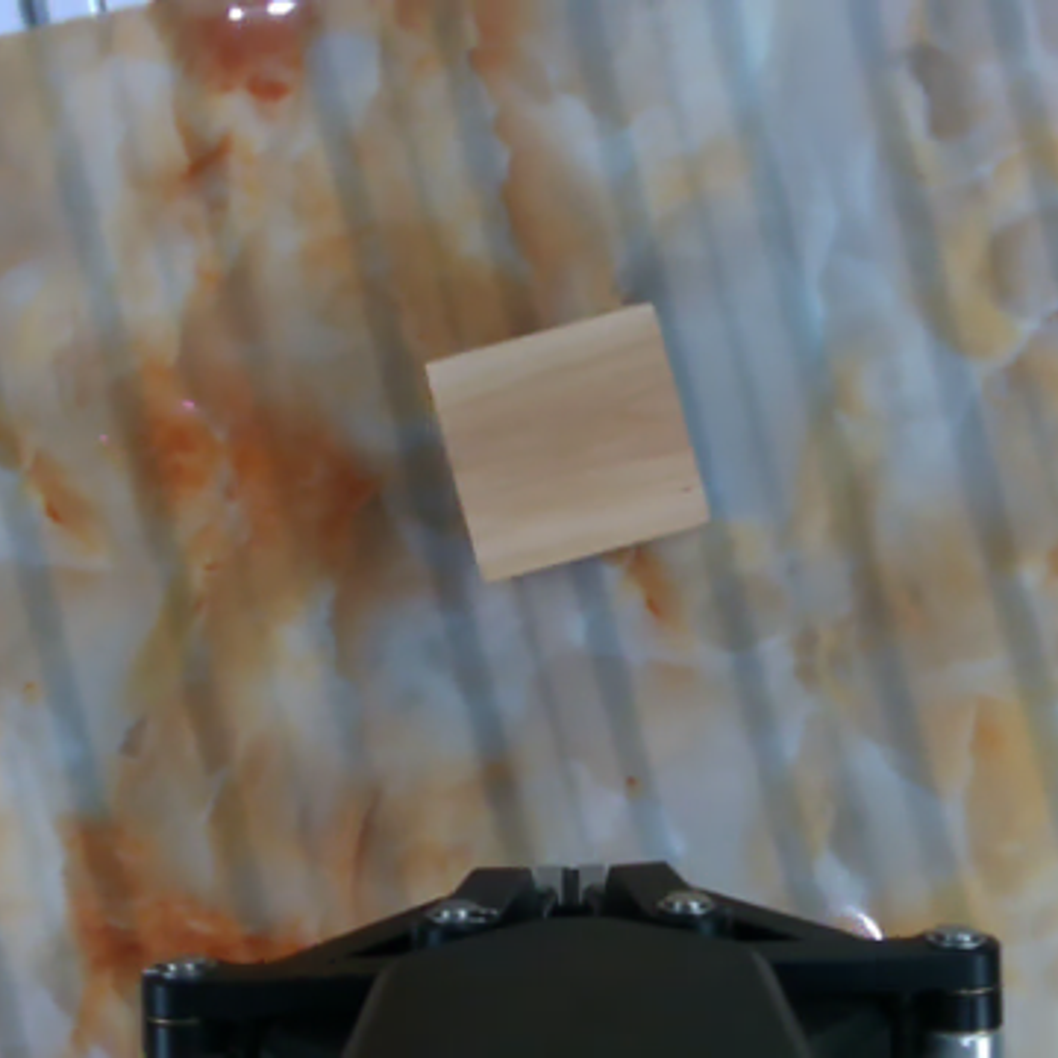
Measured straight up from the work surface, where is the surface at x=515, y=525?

6.0 cm

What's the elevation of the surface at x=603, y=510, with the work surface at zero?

6.0 cm

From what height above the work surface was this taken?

39.5 cm

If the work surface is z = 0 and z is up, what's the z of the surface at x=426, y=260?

0.0 cm

